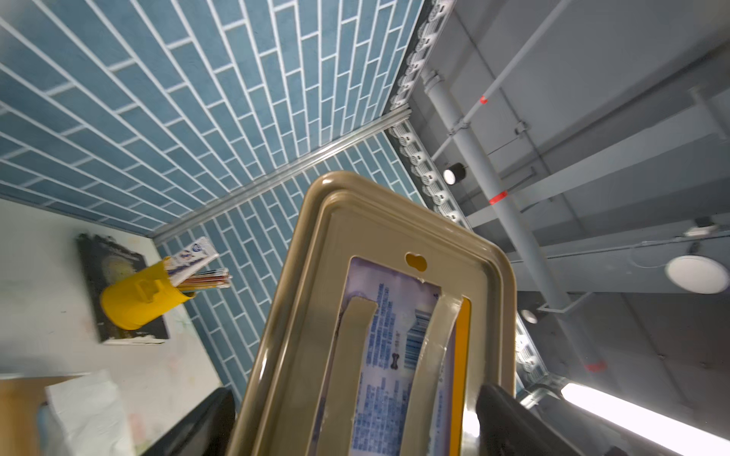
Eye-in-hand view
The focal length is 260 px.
Question: What's the depth of the point at column 631, row 254 in this frame in centimeters? Number only.
Answer: 178.3

Question: What's the depth of the point at column 291, row 58 in this frame in centimeters? Number only.
Answer: 51.2

Question: What's the depth of the point at column 281, row 127 in this frame in centimeters? Number only.
Answer: 68.5

Question: What's the depth of the point at column 467, row 415 in this frame in centimeters? Number only.
Answer: 10.4

Question: What's the depth of the point at column 629, row 269 in this frame in centimeters? Number only.
Answer: 183.1

Question: What's the depth of the point at column 51, row 200 in this frame in centimeters? Number only.
Answer: 49.6

